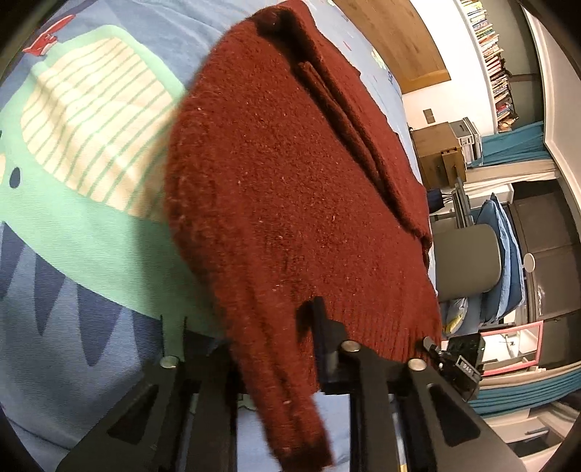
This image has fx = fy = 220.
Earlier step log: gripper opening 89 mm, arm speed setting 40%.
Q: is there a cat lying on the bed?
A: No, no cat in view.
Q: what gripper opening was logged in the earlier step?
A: The logged gripper opening was 89 mm.
Q: Which is nearer to the camera, would you say: the red sweater at pixel 291,189 or the surface at 101,235?
A: The surface at 101,235.
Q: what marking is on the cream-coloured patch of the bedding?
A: Thin green stripes.
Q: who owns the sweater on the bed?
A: Can't tell who owns it from the photo.
